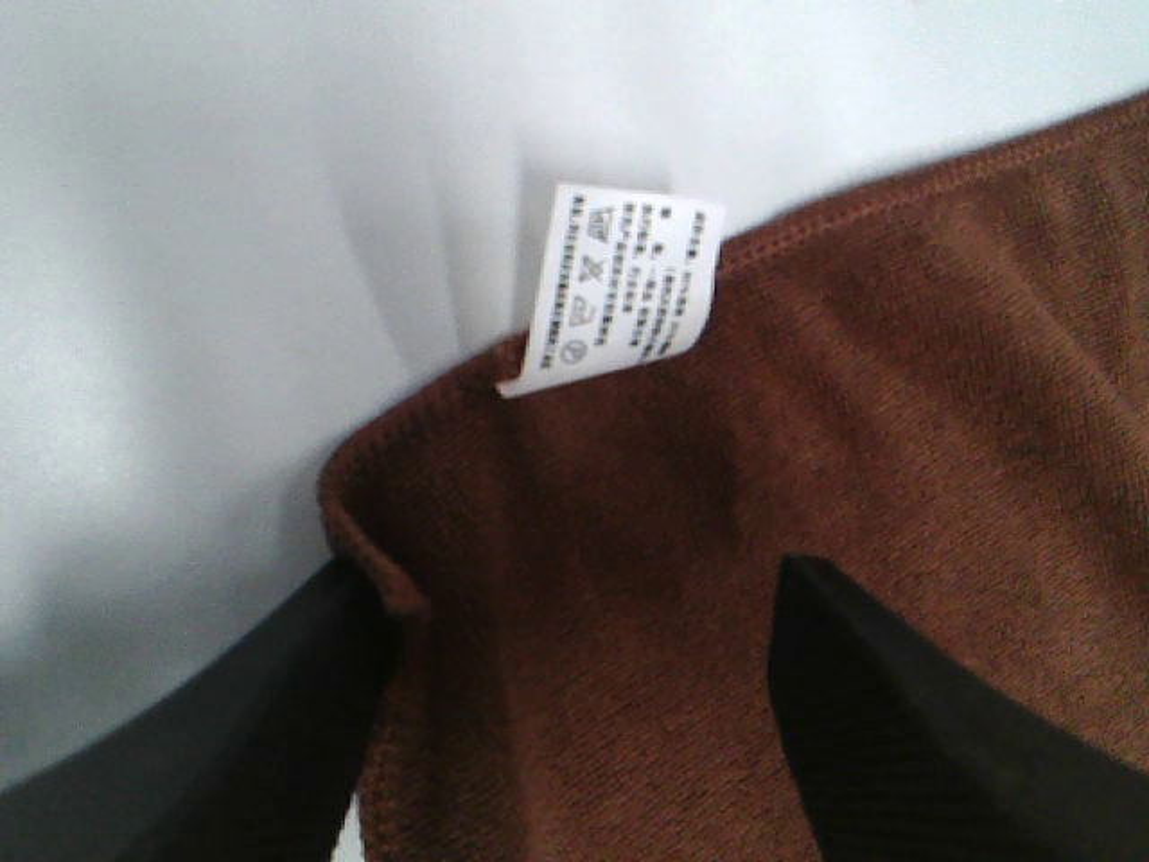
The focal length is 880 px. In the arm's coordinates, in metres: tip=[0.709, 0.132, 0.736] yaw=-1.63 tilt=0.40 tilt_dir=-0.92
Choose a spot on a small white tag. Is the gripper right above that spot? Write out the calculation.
Small white tag: pixel (614, 290)
Spot straight below the gripper: (551, 604)
Error right in the image ≈ 0.003 m
Error up in the image ≈ 0.045 m
Image right, in the arm's axes = (cos(yaw), sin(yaw)) = (cos(-1.63), sin(-1.63)) = (-0.059, -0.998)
Image up, in the arm's axes = (-sin(yaw), cos(yaw)) = (0.998, -0.059)
Move = error right × image right + error up × image up = 0.003 × (-0.059, -0.998) + 0.045 × (0.998, -0.059) = (0.045, -0.006) m
Target = tip + move = (0.709, 0.132) + (0.045, -0.006) = (0.754, 0.126) m
Length of the move = √(0.045² + (-0.006)²) = 0.045 m
Lined up (within 0.02 m)? 0.045 ≥ 0.02, so no
